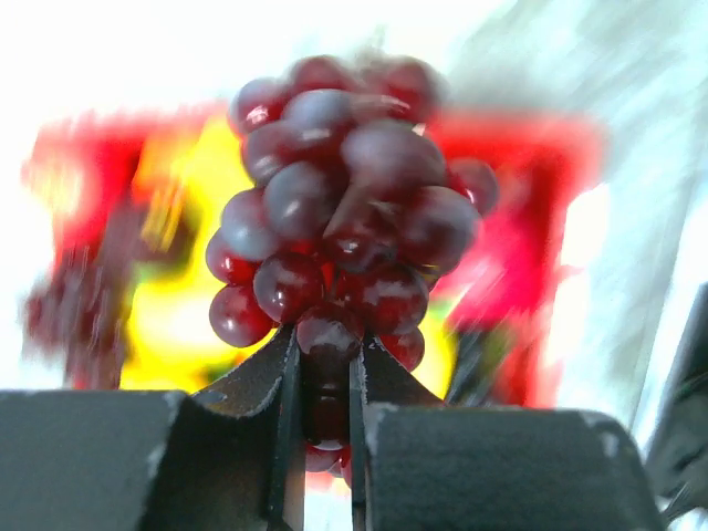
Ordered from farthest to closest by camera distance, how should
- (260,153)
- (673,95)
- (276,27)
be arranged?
(276,27) → (673,95) → (260,153)

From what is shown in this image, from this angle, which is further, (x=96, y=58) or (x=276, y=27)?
(x=96, y=58)

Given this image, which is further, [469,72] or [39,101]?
[39,101]

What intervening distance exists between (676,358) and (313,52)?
0.390 metres

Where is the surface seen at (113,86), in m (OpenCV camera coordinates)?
(-0.239, -0.182, 0.429)

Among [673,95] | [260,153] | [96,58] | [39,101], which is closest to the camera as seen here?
[260,153]

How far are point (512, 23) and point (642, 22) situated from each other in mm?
87

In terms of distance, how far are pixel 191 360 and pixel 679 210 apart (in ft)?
1.301

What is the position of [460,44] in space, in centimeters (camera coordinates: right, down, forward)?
(8.5, -17.6, 33.8)

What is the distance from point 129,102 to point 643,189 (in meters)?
0.467

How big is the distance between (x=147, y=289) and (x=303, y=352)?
0.281m

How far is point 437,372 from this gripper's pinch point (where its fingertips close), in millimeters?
186

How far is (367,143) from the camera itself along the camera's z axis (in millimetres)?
126

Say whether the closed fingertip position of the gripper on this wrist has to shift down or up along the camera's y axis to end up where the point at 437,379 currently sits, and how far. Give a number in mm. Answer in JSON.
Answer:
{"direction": "down", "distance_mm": 64}

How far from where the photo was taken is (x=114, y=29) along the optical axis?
41.5cm

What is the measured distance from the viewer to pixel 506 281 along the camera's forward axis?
282mm

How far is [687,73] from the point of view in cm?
30.3

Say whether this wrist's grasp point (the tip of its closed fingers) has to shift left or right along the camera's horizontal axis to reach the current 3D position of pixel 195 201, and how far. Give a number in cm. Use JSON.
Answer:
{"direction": "left", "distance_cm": 11.4}

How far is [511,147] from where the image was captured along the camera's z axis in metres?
0.273

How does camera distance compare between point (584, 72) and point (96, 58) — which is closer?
point (584, 72)

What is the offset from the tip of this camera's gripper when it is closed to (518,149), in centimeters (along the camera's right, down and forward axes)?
(11.1, -9.3, 12.5)

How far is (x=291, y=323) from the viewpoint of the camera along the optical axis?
125 mm

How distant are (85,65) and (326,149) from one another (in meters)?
0.433

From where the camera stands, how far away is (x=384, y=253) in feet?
0.398

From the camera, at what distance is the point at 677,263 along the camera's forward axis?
0.330 m

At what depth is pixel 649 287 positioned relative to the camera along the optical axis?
0.339 meters

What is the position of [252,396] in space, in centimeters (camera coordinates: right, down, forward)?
(-1.7, 2.2, 7.6)
